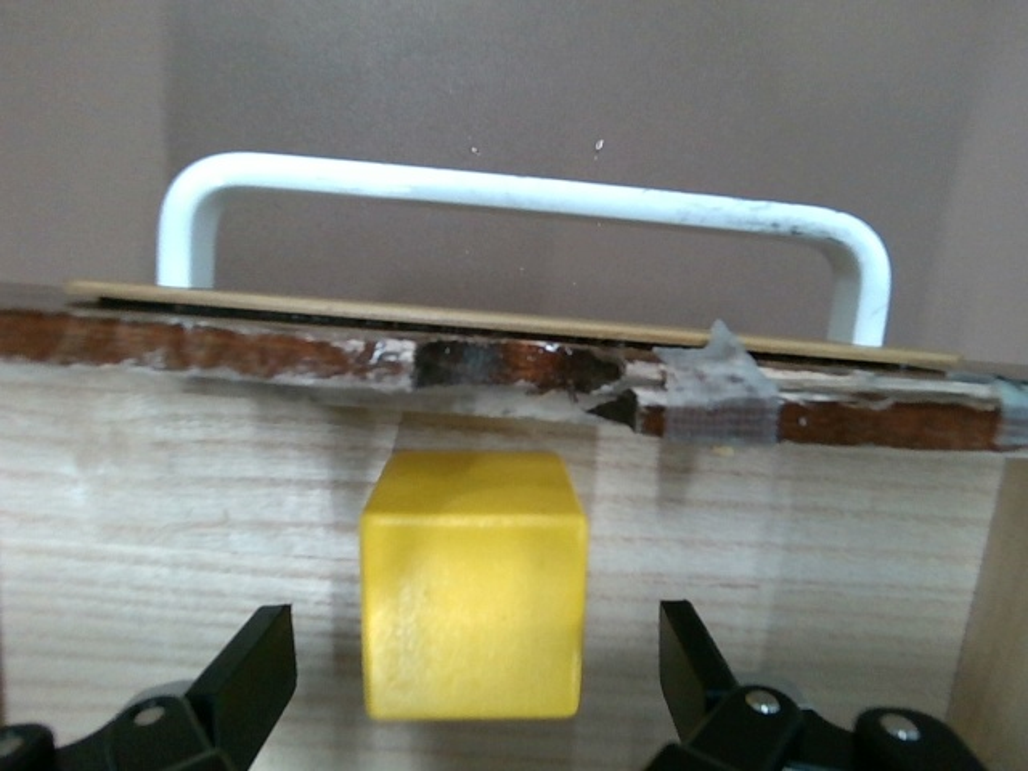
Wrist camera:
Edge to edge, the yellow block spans 1.9 in.
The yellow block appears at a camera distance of 5.1 in.
